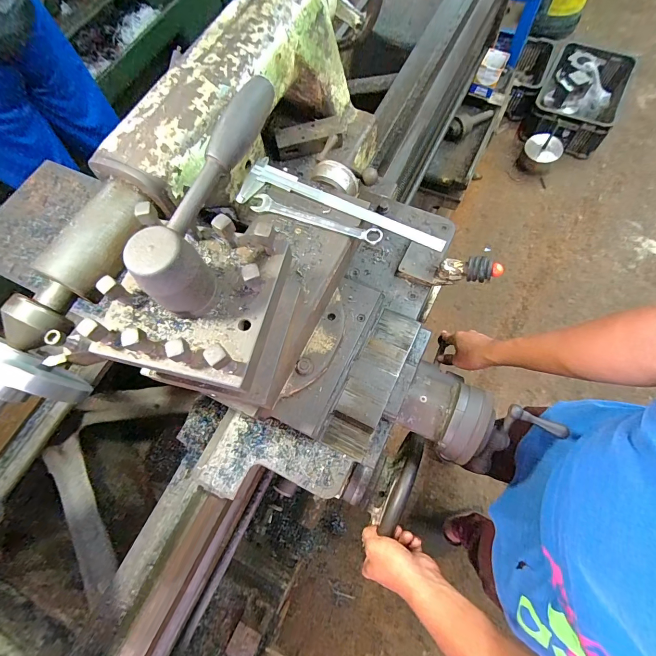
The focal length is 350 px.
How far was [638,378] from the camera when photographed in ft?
1.383

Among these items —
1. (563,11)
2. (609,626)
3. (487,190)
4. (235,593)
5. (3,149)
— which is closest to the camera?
(609,626)

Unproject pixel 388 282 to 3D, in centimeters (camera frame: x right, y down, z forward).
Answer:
(9.8, -7.4, 56.7)

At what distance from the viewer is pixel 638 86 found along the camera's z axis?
1758 millimetres

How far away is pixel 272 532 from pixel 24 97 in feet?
5.095

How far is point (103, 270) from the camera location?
382 mm

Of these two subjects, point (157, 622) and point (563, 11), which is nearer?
point (157, 622)

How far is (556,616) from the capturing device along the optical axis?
0.422 metres

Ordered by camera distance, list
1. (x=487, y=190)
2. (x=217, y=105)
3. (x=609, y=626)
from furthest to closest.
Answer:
(x=487, y=190)
(x=217, y=105)
(x=609, y=626)

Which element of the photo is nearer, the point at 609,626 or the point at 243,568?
the point at 609,626

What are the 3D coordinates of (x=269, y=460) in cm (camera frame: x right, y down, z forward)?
(-7.9, 17.9, 47.8)

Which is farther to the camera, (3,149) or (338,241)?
(3,149)

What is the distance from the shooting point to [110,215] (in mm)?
379

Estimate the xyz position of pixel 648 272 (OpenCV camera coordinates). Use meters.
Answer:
(1.360, -0.236, 1.498)

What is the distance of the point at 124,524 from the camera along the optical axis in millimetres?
644

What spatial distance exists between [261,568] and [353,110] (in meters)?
1.117

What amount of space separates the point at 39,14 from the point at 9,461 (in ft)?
3.733

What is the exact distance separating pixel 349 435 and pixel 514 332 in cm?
125.1

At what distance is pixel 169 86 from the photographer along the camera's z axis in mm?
420

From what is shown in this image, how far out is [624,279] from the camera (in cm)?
150.6

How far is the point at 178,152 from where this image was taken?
0.397 m

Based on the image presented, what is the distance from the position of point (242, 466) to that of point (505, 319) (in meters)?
1.351

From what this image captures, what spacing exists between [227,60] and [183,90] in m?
0.072
